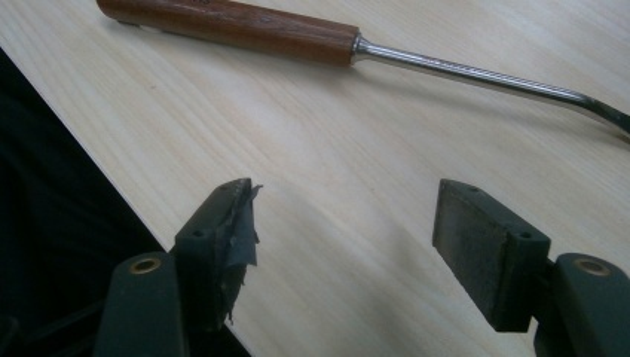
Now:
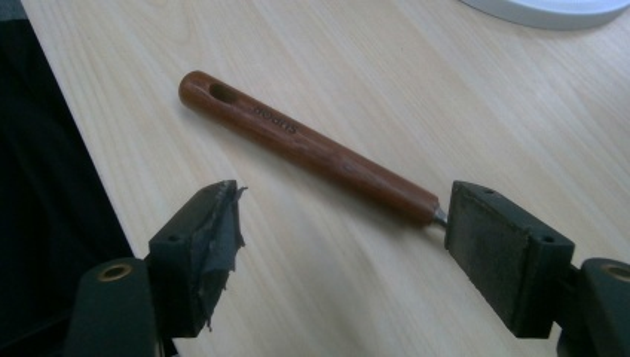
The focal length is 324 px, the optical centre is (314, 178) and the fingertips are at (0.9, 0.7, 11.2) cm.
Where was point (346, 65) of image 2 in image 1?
out of view
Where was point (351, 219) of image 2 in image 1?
[291, 83]
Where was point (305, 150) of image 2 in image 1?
[222, 16]
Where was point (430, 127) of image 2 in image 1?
out of view
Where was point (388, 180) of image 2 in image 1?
[303, 21]
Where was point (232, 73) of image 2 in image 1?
out of view
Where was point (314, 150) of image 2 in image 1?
[230, 13]
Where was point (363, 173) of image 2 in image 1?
[279, 20]
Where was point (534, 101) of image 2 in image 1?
out of view
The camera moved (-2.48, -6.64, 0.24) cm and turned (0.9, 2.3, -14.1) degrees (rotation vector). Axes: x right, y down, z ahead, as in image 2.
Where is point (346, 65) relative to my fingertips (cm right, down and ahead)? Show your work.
In image 1: out of view, so can't triangulate
Depth by eye ≈ 18.2 cm
Right of the camera = (x - centre x) * depth / focal length = (346 - 314) * 18.2 / 324 = 1.8 cm
Down from the camera = (y - centre y) * depth / focal length = (65 - 178) * 18.2 / 324 = -6.3 cm
From the fingertips = (right, down, depth) - fingertips = (1.8, -6.3, 18.2) - (0.9, 0.7, 11.2) = (0.9, -7.0, 7.0) cm
Between the fingers? no
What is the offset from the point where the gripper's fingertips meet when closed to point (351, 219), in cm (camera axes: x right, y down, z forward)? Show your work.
In image 1: (291, 83)
Lens distortion: small
Without the rotation = (291, 83) rotated by (-0.9, -2.3, 14.1) degrees = (301, 84)
Parallax in y = 84 - 219 = -135 px
Pixels from centre = 84 - 178 = -94 px
Depth = (focal length * move down - pixels from centre * move ahead) / parallax = (324 * (-6.64) - (-94) * 0.24) / (-135) = (-2151.36 - (-22.56)) / (-135) = -2128.8 / (-135) = 15.8 cm
Right of the camera = (x - centre x) * depth / focal length = (351 - 314) * 15.8 / 324 = 1.8 cm
Down from the camera = (y - centre y) * depth / focal length = (219 - 178) * 15.8 / 324 = 2.0 cm
From the fingertips = (right, down, depth) - fingertips = (1.8, 2.0, 15.8) - (0.9, 0.7, 11.2) = (0.9, 1.3, 4.6) cm
Between the fingers? no
